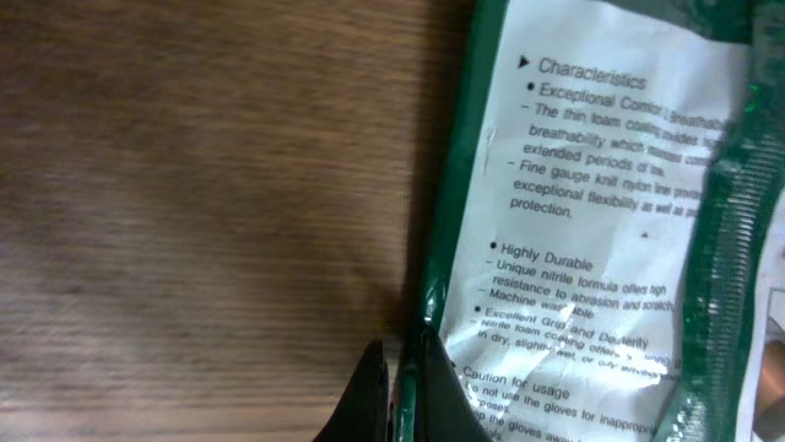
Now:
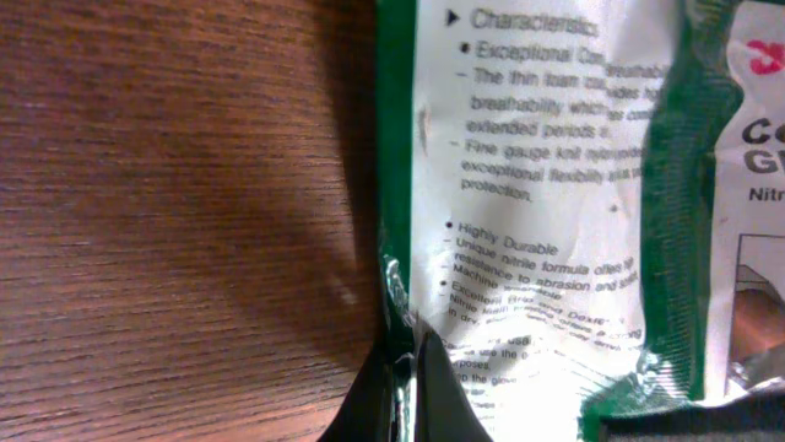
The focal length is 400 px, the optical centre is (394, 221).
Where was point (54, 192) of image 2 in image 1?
[360, 192]
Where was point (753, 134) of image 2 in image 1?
out of view
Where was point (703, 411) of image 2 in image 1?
out of view
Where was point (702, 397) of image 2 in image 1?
out of view
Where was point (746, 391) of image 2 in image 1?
out of view
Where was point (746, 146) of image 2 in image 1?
out of view
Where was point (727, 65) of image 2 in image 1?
out of view
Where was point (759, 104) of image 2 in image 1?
out of view
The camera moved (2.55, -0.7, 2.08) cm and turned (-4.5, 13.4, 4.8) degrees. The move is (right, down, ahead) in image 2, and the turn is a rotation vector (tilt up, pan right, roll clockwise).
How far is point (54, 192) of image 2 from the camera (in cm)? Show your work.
Match in image 1: (360, 192)
Lens distortion: small
Corrected for the turn = (360, 192) rotated by (4.5, -13.4, -4.8) degrees = (257, 165)
Disparity in x = 257 - 54 = 203 px
Pixels from centre = 257 - 394 = -137 px
Depth = (focal length * move right - pixels from centre * move ahead) / disparity = (400 * 2.55 - (-137) * 2.08) / 203 = (1020 - (-284.96)) / 203 = 1304.96 / 203 = 6.4 cm
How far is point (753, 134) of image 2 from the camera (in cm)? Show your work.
Match in image 1: out of view, so can't triangulate
Estimated depth ~ 10.5 cm
